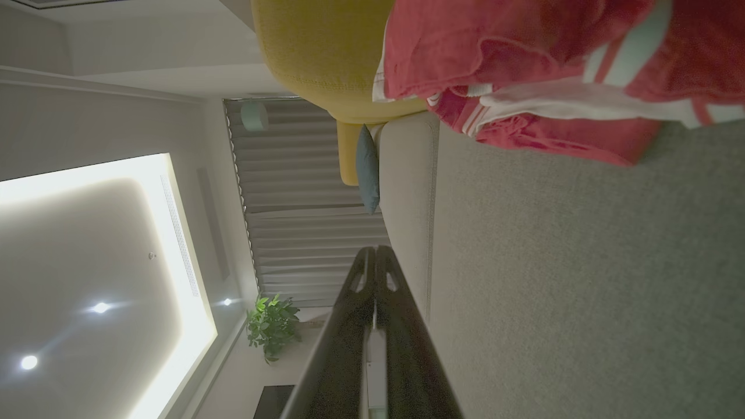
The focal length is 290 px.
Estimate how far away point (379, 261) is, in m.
0.094
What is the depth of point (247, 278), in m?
4.259
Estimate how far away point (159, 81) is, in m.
2.004
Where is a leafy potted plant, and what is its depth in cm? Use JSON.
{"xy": [272, 319], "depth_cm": 356.0}
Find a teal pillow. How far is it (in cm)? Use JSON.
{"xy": [365, 162], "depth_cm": 177.0}
